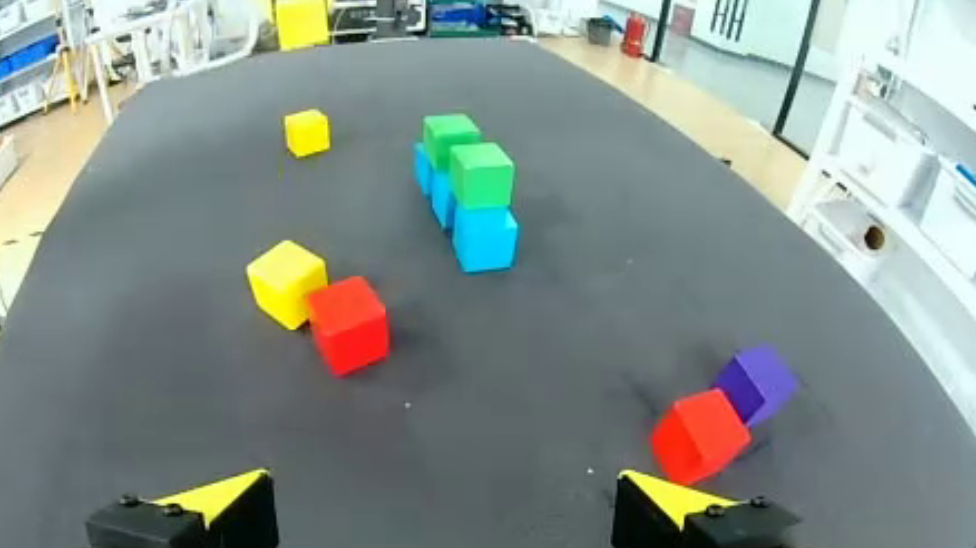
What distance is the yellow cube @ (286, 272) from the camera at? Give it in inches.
8.7 in
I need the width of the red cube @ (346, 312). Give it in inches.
1.3 in
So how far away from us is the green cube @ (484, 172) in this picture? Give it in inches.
9.8 in
